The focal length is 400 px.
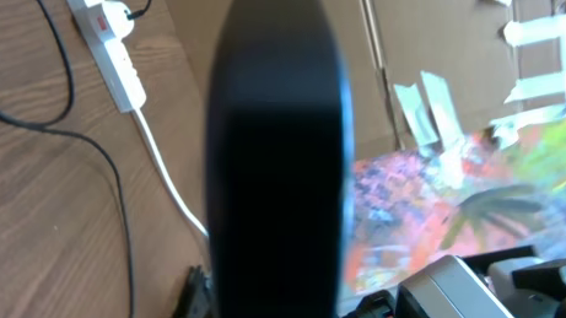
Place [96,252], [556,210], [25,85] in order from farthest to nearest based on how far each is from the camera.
1. [556,210]
2. [96,252]
3. [25,85]

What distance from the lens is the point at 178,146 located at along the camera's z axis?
2.475 feet

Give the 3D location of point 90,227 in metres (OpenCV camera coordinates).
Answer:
(-0.220, 0.078, 0.454)

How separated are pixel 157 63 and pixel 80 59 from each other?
25.2cm

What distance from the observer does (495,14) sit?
2.896ft

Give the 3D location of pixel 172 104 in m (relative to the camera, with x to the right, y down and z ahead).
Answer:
(-0.217, -0.107, 0.778)

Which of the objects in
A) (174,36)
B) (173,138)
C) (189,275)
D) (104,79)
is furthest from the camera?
(174,36)

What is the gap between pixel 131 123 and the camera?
600 millimetres

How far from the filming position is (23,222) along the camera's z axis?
1.191ft

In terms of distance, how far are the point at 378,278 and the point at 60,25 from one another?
1.044m

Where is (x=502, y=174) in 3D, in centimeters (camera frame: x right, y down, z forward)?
(57.5, 4.1, 104.8)

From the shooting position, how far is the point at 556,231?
43.72 inches

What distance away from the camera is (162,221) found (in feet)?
2.043

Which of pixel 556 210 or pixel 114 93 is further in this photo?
pixel 556 210

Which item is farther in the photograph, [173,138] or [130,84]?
[173,138]

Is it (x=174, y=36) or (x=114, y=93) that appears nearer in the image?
(x=114, y=93)

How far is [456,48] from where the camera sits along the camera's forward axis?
91.8 cm

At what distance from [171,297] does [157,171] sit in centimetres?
19.7

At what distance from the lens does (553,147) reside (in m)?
1.015

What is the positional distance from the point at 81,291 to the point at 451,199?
0.940 m

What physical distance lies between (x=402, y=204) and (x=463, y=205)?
0.165 m

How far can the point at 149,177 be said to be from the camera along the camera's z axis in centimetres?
61.2

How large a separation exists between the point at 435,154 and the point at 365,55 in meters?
0.319
